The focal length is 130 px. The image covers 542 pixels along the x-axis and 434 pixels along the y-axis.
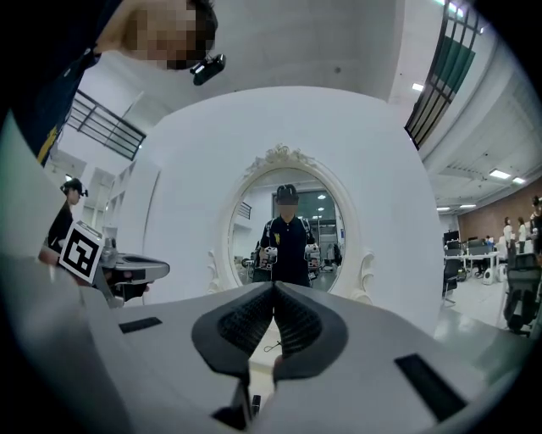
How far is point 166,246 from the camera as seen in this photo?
69.5cm

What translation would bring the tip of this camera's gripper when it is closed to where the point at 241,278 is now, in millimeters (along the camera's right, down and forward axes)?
(-127, 202, 403)

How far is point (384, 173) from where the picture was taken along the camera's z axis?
16.32 inches

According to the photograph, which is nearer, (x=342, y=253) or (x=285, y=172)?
(x=342, y=253)

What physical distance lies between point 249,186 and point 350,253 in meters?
0.48

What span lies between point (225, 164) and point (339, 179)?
0.56 meters

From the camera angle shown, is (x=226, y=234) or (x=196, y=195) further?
(x=196, y=195)

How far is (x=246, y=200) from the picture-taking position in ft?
1.91

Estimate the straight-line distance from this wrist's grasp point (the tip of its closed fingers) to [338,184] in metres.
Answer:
0.43

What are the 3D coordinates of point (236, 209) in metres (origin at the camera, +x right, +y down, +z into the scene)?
(-0.165, -0.040, 0.568)

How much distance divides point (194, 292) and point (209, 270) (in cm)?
18.4

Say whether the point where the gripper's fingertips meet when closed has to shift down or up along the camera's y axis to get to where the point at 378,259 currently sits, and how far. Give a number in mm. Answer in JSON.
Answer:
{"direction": "down", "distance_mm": 85}

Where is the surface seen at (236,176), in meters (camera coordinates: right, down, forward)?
(-0.178, -0.204, 0.597)

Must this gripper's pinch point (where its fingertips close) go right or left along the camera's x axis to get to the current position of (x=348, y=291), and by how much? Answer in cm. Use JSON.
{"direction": "right", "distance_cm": 24.4}

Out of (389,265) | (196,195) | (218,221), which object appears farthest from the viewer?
(196,195)

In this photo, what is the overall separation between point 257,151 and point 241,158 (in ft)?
0.29

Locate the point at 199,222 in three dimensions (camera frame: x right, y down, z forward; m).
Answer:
(-0.388, 0.021, 0.621)

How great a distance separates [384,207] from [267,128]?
676 mm

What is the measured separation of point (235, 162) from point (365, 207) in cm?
62.5

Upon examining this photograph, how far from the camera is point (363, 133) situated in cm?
47.6

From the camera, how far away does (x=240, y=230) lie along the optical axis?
569 mm

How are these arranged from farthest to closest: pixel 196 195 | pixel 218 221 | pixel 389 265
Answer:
1. pixel 196 195
2. pixel 218 221
3. pixel 389 265

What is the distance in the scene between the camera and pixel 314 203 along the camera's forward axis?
0.49 m

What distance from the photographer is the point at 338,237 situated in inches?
17.00

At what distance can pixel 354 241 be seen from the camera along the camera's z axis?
1.237 feet

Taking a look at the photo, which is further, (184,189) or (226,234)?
(184,189)

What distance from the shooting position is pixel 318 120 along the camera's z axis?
21.65 inches
